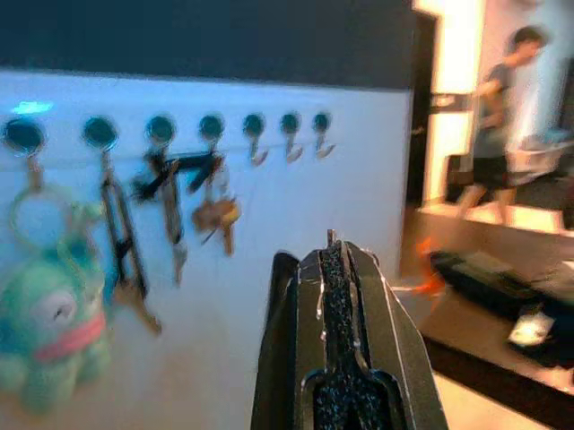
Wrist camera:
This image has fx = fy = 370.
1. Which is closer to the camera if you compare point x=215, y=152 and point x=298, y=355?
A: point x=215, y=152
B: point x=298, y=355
B
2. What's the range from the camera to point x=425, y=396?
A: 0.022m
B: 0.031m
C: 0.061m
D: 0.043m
C
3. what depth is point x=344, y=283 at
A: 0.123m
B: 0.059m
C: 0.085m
C
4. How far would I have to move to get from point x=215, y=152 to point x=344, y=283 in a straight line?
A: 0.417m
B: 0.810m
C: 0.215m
C
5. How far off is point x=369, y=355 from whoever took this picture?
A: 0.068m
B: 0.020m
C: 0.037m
A
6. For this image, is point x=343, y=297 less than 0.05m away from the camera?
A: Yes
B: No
B
